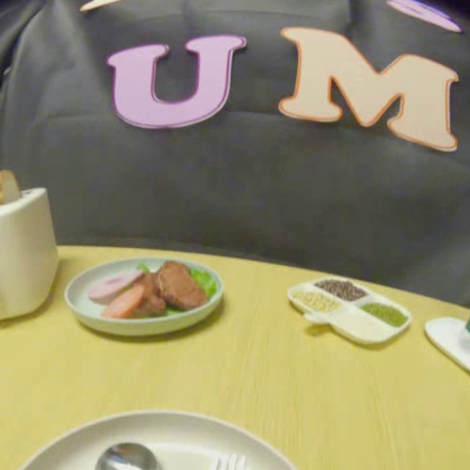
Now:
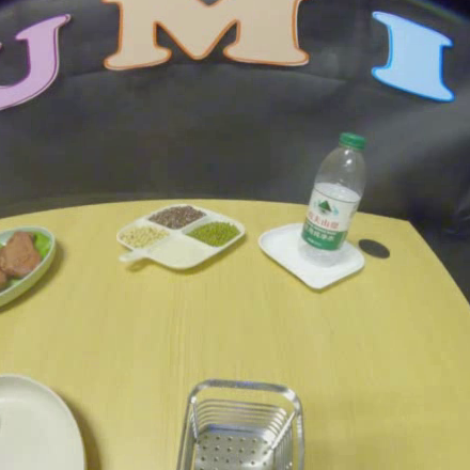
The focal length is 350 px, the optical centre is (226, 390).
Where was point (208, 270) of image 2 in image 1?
[388, 349]
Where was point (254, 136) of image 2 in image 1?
[408, 224]
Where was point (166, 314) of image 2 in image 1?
[360, 385]
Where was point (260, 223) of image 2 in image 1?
[419, 312]
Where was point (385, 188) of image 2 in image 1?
out of view
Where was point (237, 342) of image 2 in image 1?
[433, 424]
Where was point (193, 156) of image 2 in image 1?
[349, 233]
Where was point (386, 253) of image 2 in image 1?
out of view
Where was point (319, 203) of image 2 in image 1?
out of view
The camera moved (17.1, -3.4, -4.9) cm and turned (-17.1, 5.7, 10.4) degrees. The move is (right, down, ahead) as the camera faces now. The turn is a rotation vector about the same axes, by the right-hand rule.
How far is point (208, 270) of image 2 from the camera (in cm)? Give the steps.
In image 1: (388, 349)
Lens distortion: too large to triangulate
Depth ~ 45.3 cm
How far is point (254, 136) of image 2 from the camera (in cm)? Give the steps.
In image 1: (408, 224)
Lens distortion: too large to triangulate
Depth ~ 48.7 cm
